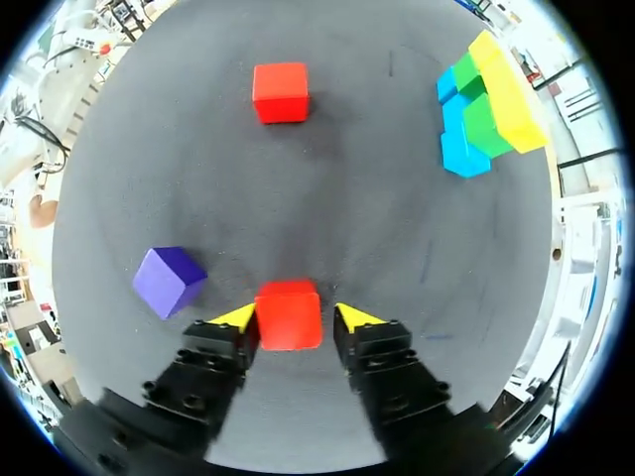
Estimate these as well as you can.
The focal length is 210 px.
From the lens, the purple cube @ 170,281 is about 88 mm away.
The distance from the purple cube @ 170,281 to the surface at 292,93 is 116 mm.
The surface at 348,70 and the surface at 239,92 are 85 mm apart.
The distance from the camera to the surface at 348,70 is 125 mm.
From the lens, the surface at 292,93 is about 94 mm away.
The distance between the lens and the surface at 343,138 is 124 mm.
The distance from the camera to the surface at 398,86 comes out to 127 mm.
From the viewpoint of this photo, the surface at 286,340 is 86 mm away.
